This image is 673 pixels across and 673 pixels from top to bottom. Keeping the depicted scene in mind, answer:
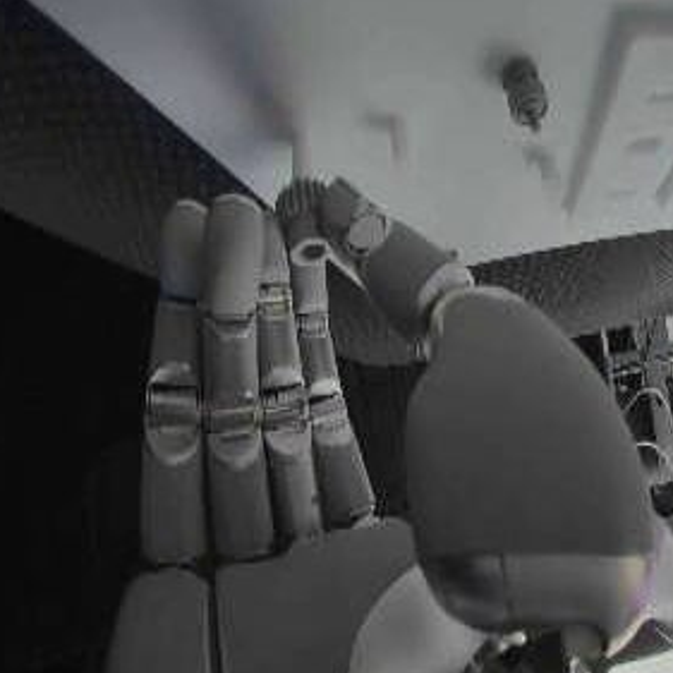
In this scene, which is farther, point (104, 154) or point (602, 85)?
point (104, 154)

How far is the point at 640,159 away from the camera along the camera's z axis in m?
0.105

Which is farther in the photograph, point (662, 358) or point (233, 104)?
point (662, 358)

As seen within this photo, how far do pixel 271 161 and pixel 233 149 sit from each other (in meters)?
0.018

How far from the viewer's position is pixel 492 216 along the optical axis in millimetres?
176

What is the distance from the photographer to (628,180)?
0.122 meters

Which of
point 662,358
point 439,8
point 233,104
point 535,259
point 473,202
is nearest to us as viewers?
point 439,8

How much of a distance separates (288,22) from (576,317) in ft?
1.634

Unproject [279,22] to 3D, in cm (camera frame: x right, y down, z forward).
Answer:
(-2.0, -7.6, 8.1)

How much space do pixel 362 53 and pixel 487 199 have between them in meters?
0.104

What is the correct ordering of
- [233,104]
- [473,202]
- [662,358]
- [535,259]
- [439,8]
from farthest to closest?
[662,358], [535,259], [473,202], [233,104], [439,8]

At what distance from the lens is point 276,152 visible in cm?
13.4

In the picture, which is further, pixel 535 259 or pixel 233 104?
pixel 535 259

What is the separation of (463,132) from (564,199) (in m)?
0.084

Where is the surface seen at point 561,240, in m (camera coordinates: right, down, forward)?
(0.164, -0.057, 0.197)

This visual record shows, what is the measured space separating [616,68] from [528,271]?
0.204 meters

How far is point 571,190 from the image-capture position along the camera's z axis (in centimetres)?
14.2

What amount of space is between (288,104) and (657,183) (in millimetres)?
199

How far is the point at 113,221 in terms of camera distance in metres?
0.173

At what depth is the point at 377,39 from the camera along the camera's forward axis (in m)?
0.086

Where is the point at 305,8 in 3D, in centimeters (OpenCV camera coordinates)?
(-1.1, -7.7, 7.7)

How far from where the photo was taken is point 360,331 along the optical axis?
16.94 inches

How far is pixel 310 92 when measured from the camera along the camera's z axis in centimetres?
10.5
